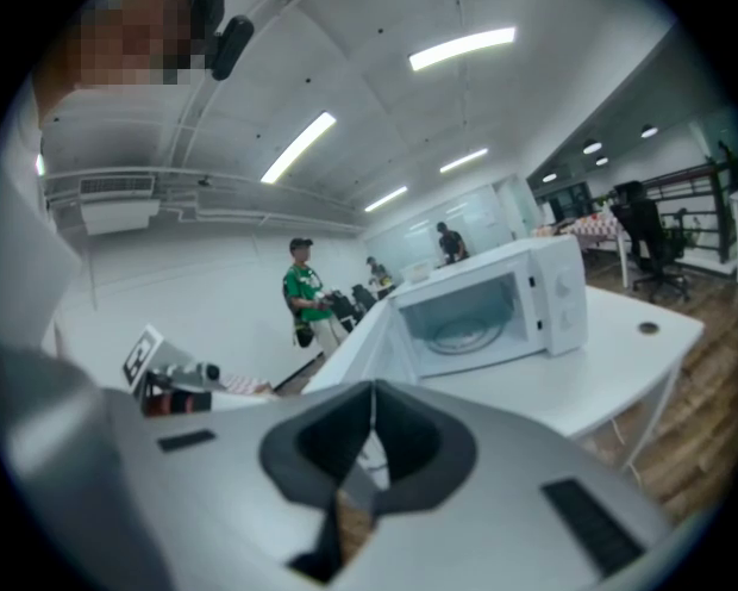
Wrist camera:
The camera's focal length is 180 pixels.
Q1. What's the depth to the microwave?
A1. 0.52 meters

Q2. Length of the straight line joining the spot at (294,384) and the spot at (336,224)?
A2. 3.77 meters

